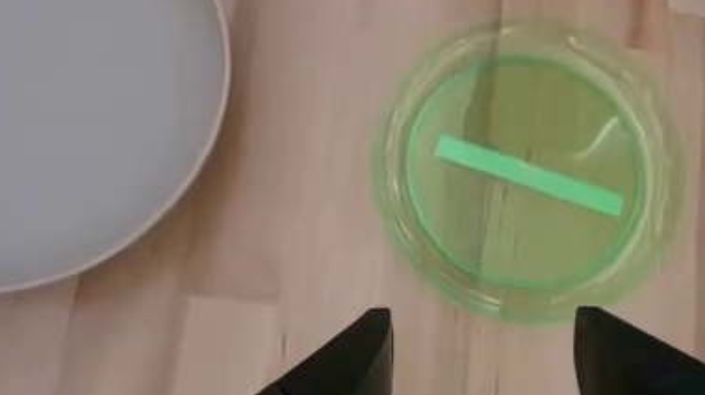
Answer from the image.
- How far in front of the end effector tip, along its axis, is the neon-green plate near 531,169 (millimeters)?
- 197 mm
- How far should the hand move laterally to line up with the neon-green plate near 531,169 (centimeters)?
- right by 3.7 cm
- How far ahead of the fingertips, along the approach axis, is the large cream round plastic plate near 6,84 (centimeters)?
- 19.3 cm
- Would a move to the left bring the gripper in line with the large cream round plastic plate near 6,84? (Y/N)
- Y
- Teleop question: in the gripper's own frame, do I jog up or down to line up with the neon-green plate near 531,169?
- down
